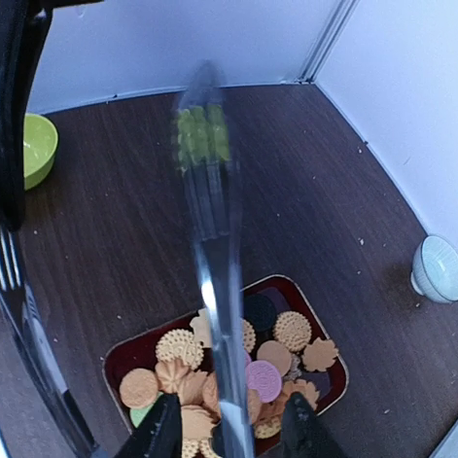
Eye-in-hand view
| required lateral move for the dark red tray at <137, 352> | Left |
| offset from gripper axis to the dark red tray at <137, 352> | Left: 9 centimetres; down: 15 centimetres |
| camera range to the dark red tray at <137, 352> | 31 centimetres |
